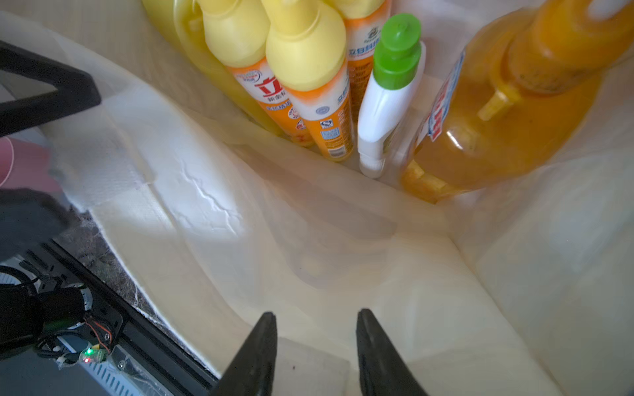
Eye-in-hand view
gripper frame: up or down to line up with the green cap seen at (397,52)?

up

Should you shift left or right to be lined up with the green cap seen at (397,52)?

right

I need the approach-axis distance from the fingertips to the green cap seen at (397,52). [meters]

about 0.092 m

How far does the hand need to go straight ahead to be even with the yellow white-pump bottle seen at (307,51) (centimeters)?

about 8.9 cm

